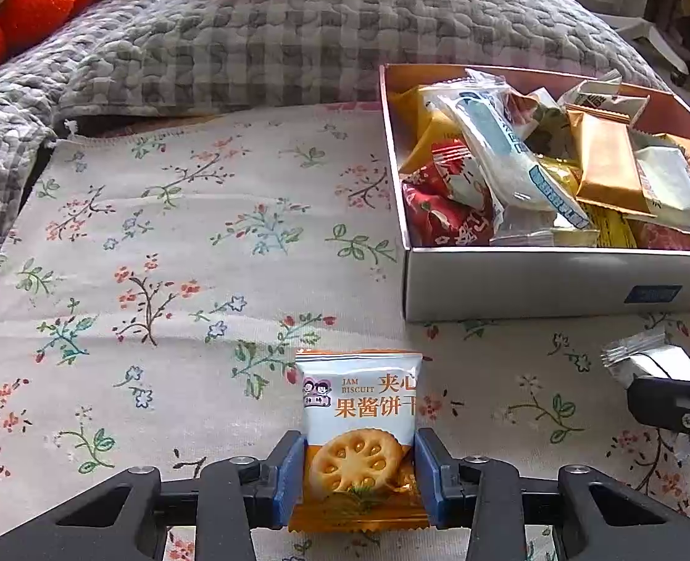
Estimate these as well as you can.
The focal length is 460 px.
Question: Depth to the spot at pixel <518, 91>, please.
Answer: about 0.311 meters

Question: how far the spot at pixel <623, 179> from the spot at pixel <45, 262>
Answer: about 0.332 meters

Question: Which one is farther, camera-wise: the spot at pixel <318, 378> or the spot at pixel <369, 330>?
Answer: the spot at pixel <369, 330>

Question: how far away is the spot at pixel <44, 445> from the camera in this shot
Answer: about 0.171 meters

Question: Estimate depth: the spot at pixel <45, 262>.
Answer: about 0.249 meters

